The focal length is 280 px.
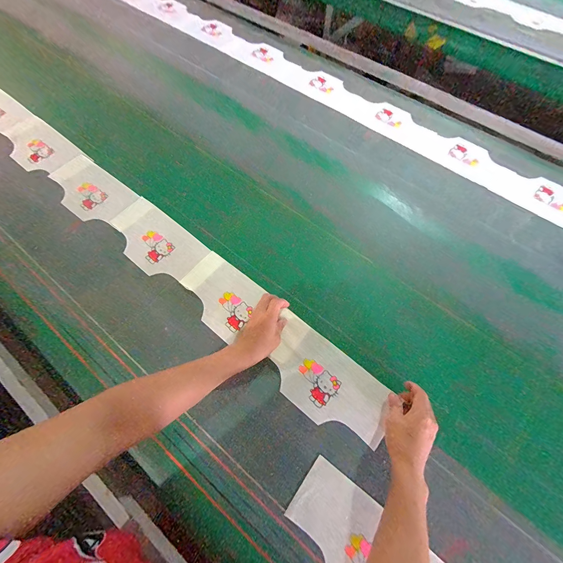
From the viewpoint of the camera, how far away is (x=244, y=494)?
474 millimetres

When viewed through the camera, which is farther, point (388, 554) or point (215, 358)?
point (215, 358)

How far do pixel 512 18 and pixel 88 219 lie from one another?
1712 millimetres

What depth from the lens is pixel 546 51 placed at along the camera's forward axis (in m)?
1.135

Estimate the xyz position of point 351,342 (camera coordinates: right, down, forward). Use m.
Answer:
(0.220, 0.194, 0.900)

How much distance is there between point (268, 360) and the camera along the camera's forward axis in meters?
0.553

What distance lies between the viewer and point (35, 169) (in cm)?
80.5

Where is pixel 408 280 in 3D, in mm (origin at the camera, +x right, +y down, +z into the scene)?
(375, -2, 839)

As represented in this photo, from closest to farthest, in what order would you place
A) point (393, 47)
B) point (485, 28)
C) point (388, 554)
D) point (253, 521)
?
point (388, 554), point (253, 521), point (485, 28), point (393, 47)

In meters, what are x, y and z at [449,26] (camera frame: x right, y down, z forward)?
(0.724, -1.103, 1.226)

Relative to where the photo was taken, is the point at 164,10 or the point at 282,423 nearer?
the point at 282,423

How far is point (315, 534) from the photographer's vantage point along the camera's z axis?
1.491ft

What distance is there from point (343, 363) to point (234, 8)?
1316 mm

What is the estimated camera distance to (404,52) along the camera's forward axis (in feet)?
4.523

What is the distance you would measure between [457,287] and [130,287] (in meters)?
0.828

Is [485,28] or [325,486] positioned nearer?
[325,486]

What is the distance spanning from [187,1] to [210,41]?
0.241 metres

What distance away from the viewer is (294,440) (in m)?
0.510

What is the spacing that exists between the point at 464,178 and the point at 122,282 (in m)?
0.899

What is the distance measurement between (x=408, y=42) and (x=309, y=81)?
81.3cm

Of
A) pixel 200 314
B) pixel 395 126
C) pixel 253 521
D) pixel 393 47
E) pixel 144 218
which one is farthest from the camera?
pixel 393 47

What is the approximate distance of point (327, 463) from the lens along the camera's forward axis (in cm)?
49.5

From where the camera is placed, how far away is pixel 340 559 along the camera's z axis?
43.9cm
